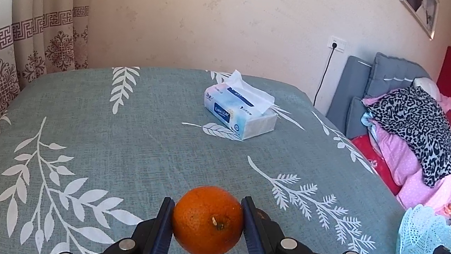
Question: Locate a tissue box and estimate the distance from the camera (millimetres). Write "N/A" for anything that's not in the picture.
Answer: x=239, y=113, 371 mm

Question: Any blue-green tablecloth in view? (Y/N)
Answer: Y.

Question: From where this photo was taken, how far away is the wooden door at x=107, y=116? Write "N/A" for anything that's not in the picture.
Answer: N/A

